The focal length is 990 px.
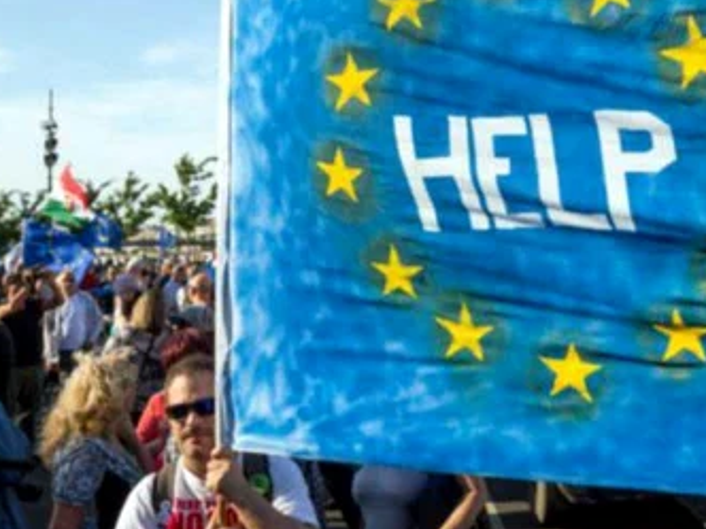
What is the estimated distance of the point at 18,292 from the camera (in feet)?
34.2

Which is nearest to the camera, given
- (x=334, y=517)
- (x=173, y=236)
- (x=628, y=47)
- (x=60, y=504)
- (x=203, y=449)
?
(x=628, y=47)

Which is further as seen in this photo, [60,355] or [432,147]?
[60,355]

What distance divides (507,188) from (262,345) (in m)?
0.78

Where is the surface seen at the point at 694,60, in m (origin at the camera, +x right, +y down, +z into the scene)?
(0.77, -0.46, 2.18)

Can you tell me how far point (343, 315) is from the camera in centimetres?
255

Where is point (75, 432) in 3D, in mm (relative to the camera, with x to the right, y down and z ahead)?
(-1067, 648, 3876)

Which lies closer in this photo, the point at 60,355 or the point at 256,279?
the point at 256,279

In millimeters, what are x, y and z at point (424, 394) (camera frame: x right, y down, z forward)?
(178, 323, 2452)

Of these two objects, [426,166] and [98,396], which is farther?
[98,396]

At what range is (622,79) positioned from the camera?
2271mm

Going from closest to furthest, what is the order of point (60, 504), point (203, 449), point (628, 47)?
point (628, 47) → point (203, 449) → point (60, 504)

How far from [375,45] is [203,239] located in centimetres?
3971

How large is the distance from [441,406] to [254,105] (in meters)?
0.96

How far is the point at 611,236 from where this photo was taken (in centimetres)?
228

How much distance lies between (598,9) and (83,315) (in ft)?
33.7

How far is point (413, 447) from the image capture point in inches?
96.1

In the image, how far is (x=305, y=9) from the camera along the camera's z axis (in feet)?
8.61

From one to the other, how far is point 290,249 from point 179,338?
982mm

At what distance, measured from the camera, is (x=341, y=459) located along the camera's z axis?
2499 mm

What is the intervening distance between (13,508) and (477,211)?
2.80 m

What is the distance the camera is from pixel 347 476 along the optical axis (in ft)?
17.2

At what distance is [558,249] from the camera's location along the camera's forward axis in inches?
91.2
